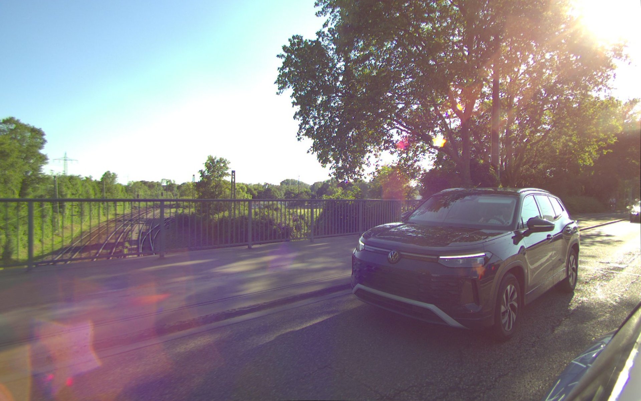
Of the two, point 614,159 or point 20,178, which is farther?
point 20,178

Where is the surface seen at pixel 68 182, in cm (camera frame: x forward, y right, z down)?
(7387, -5511, -306)

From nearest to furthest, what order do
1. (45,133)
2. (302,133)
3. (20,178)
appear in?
(302,133) → (20,178) → (45,133)

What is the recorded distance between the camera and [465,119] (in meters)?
18.2

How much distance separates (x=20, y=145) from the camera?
51.3 m

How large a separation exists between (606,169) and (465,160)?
38811 millimetres

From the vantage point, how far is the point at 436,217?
16.5 feet

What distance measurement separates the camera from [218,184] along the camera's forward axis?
5889cm

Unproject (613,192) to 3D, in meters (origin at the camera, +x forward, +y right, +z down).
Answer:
(42.39, 38.03, -0.48)

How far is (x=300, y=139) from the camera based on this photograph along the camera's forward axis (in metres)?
16.8

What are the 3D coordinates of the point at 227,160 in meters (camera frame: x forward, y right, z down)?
(62.07, -16.69, -6.42)

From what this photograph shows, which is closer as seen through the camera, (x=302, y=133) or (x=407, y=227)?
(x=407, y=227)

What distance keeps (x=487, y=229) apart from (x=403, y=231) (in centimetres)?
94

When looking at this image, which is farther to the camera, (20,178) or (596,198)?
(20,178)

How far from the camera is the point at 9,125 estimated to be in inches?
1936

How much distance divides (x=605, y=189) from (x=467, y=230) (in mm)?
49574

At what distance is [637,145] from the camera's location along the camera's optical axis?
133 feet

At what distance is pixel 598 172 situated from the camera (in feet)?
130

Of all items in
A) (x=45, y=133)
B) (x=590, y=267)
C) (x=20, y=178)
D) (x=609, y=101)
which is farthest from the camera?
(x=45, y=133)

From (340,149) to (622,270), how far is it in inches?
431

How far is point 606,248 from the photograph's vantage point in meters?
9.70

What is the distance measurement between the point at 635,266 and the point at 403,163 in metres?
18.6

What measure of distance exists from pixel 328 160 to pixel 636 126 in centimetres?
4591
